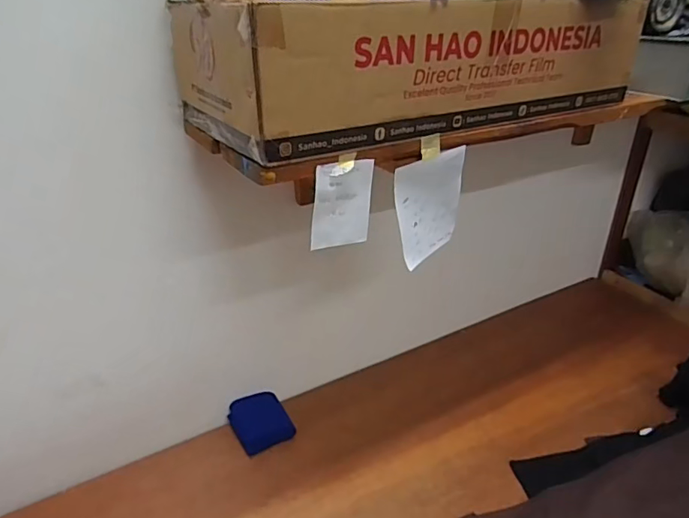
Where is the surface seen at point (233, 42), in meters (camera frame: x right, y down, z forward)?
(-0.112, -0.218, 0.501)

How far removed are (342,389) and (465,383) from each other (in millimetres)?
289

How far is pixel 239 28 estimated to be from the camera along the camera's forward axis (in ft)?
1.56

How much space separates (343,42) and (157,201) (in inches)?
18.56

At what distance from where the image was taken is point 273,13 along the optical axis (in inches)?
18.28

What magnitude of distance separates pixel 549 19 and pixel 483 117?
149mm

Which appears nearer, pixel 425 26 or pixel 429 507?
pixel 425 26

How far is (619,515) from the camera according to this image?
84.6 centimetres

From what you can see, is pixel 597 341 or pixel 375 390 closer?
pixel 375 390

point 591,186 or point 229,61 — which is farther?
point 591,186

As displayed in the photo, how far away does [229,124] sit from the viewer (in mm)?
576

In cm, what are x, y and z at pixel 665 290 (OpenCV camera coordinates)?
(89.9, 8.9, 143.1)

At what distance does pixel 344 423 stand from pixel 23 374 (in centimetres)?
61.0

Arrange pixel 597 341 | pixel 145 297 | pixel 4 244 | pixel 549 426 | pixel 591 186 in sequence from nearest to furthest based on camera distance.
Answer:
pixel 4 244, pixel 145 297, pixel 549 426, pixel 597 341, pixel 591 186

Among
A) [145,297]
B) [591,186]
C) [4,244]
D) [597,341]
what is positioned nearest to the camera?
[4,244]

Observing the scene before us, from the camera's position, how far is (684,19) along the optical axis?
887 millimetres

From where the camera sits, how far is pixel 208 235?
0.93 metres

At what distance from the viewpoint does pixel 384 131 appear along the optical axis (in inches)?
23.10

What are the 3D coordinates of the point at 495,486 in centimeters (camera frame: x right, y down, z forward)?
(28.2, 42.4, 95.6)

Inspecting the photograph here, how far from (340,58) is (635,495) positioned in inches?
33.10

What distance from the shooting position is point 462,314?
1.62 m

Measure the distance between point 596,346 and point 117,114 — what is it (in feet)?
4.10

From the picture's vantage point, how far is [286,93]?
1.650 feet
